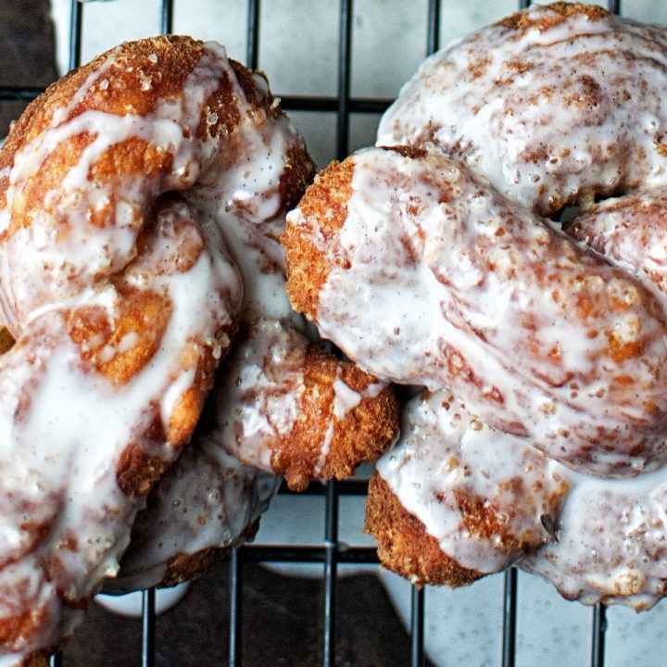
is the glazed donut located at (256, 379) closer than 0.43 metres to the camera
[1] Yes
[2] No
[1]
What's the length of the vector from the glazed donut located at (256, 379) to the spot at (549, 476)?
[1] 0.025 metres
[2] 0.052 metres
[2]
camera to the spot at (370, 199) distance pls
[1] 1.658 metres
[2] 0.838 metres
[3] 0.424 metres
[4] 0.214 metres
[4]
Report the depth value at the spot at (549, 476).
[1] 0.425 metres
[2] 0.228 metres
[2]
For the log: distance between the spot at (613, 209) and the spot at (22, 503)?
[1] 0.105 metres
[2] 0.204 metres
[1]
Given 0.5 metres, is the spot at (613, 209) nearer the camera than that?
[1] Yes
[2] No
[1]
